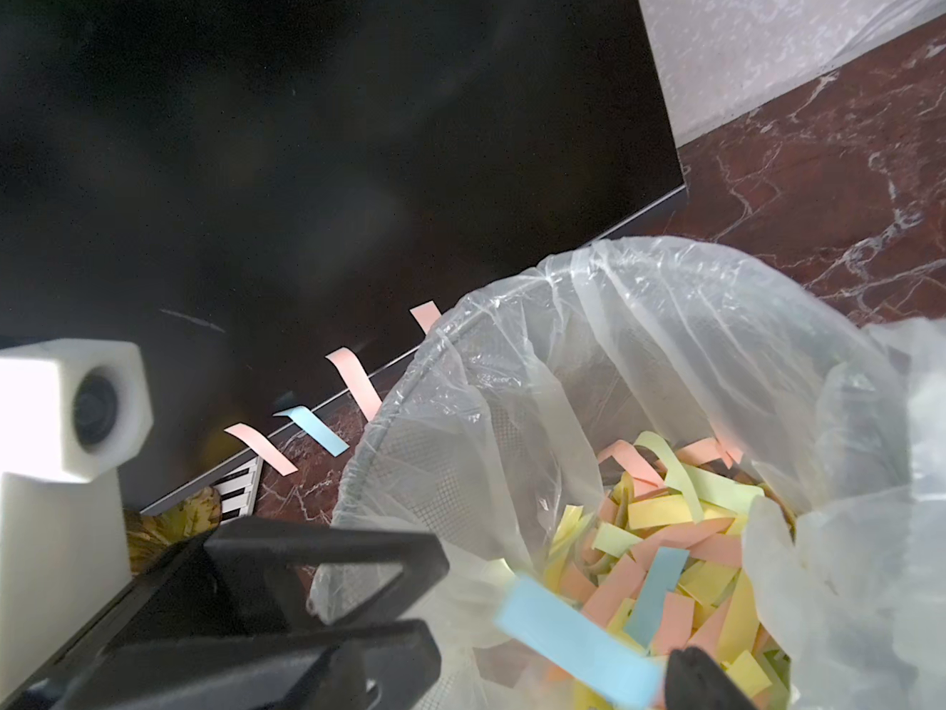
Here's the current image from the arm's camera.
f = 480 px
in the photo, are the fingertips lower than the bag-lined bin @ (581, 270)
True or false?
True.
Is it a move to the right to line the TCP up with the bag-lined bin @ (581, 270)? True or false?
True
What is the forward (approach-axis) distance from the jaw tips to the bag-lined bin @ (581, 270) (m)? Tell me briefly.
Estimated 0.160 m.
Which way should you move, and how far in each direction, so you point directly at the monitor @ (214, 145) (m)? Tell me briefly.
Translate 0.153 m left and 0.082 m up.
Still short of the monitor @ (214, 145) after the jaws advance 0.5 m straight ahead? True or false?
False
